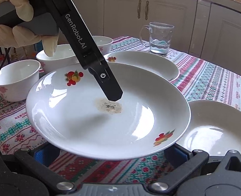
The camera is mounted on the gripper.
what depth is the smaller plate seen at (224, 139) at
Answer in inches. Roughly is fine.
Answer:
Somewhere near 8 inches.
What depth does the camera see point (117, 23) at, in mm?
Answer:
About 1216 millimetres.
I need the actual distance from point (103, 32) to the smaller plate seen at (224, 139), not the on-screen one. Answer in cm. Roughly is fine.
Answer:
It's about 134 centimetres.
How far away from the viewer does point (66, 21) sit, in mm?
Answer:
Maybe 118 millimetres.
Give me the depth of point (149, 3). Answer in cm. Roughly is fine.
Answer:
Close to 97 centimetres.
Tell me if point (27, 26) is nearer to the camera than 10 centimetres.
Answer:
no
